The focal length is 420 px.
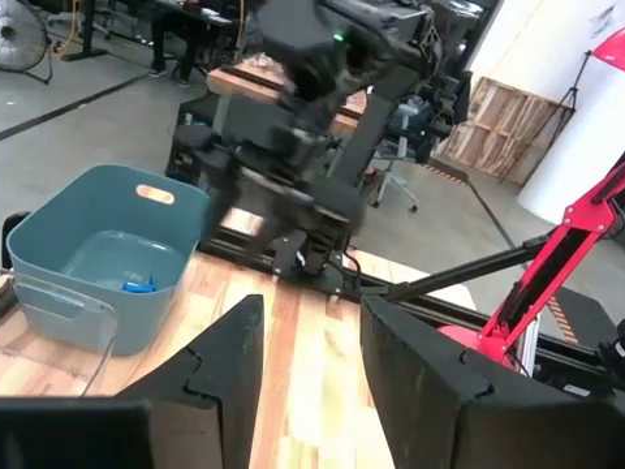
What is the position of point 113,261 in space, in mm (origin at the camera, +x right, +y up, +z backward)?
(-301, -40, -615)

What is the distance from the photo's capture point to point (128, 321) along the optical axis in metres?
0.437

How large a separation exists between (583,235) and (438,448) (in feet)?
1.967

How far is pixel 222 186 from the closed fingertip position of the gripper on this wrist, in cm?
28.7

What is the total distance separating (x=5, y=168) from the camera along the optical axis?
82.18 inches

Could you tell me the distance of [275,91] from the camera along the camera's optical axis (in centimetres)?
183.8

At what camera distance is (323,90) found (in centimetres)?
36.7

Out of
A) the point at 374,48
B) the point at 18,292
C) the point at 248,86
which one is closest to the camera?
the point at 374,48

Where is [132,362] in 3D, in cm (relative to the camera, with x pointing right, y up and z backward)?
(-21.5, -15.3, -48.3)

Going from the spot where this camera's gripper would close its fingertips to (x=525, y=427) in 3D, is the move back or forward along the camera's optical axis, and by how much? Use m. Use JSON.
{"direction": "back", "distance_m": 0.061}

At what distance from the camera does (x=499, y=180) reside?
520.3 cm

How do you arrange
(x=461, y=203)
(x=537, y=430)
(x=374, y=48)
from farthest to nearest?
1. (x=461, y=203)
2. (x=374, y=48)
3. (x=537, y=430)

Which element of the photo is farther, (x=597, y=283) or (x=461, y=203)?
(x=461, y=203)

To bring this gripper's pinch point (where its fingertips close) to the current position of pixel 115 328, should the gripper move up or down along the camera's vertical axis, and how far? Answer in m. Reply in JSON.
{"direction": "down", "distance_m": 0.078}

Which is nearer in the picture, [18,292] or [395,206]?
[18,292]

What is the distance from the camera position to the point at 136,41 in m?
4.557

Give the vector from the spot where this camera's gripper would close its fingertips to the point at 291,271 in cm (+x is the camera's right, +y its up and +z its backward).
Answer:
(-3.9, -4.3, -61.3)

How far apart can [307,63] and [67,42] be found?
178.22 inches

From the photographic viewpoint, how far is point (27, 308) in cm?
43.1

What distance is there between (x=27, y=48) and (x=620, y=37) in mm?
3720

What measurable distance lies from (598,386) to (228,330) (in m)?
0.925

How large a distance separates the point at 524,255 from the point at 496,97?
472.8 cm

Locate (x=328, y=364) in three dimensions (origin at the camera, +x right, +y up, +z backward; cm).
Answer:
(2.2, -18.3, -59.9)

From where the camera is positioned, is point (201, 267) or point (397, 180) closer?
point (201, 267)

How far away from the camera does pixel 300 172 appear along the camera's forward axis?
14.43 inches

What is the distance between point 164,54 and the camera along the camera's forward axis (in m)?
4.057

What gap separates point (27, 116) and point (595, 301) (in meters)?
4.199
